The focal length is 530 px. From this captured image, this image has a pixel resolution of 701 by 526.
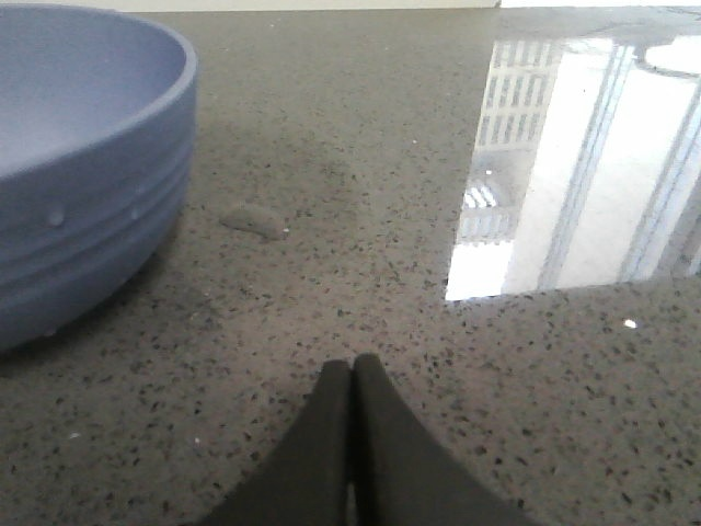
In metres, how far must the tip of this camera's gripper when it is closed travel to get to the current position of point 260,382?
0.05

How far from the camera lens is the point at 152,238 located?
157 mm

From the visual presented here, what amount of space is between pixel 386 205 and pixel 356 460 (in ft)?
0.50

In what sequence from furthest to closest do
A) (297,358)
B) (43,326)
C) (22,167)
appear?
(297,358), (43,326), (22,167)

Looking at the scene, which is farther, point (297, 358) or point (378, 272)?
point (378, 272)

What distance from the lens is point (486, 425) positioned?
149 millimetres

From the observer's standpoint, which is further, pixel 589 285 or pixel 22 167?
pixel 589 285

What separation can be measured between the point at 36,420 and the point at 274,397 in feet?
0.20

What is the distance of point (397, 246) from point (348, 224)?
0.080 ft

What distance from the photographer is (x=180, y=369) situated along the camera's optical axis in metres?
0.16

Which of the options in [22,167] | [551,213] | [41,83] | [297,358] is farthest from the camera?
[551,213]

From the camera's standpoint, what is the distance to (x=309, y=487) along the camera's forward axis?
6.9 centimetres

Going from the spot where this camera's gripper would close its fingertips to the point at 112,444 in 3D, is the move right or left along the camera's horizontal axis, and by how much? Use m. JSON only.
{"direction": "left", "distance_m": 0.063}

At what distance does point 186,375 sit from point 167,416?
0.01m

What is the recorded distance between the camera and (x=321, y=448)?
0.08 meters

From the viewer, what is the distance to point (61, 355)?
0.16 meters

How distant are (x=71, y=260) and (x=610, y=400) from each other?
0.15 metres

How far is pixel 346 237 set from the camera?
0.22 m

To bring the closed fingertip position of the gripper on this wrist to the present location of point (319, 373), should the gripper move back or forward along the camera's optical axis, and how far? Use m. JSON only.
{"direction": "forward", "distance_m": 0.044}

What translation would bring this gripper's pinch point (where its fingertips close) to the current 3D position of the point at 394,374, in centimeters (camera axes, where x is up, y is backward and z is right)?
(-0.5, -4.5, 1.1)

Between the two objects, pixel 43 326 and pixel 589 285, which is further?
pixel 589 285

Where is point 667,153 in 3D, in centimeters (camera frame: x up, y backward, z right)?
(5.3, -29.5, 17.1)

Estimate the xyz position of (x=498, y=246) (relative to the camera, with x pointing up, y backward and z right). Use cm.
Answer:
(0.2, -21.8, 5.9)

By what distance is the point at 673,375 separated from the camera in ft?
0.55

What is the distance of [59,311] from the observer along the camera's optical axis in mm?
137

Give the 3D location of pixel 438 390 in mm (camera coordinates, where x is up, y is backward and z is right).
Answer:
(-41, -158, 25)

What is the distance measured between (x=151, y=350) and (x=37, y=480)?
0.04 m
